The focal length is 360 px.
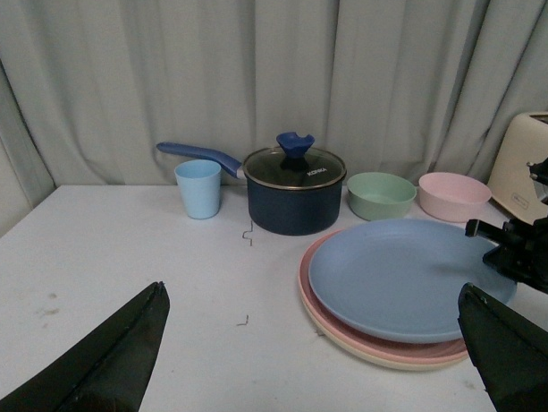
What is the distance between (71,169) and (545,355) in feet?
2.539

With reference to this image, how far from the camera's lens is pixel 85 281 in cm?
48.1

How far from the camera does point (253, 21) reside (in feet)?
1.786

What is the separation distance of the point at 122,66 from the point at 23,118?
21.5 centimetres

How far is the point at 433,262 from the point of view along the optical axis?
45.7cm

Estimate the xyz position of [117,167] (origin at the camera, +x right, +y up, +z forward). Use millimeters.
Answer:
(-305, 76, 693)

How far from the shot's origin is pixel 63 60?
0.571 metres

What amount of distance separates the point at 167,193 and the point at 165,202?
3.5 centimetres

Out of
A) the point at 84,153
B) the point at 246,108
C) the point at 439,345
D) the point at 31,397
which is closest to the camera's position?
the point at 31,397

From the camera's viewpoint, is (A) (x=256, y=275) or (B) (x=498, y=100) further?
(B) (x=498, y=100)

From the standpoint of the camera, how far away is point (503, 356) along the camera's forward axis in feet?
0.270

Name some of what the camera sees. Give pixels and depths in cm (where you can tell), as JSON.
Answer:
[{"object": "cream toaster", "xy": [533, 150], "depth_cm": 57.5}, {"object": "pink bowl", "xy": [452, 195]}]

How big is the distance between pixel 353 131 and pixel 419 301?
0.336 meters

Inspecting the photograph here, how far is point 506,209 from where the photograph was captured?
63.5 cm

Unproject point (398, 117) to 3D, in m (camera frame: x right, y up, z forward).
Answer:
(0.223, 0.158, 0.640)

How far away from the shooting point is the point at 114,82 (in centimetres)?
58.1

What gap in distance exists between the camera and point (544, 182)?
35.2 cm

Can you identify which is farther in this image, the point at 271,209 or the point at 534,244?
the point at 271,209
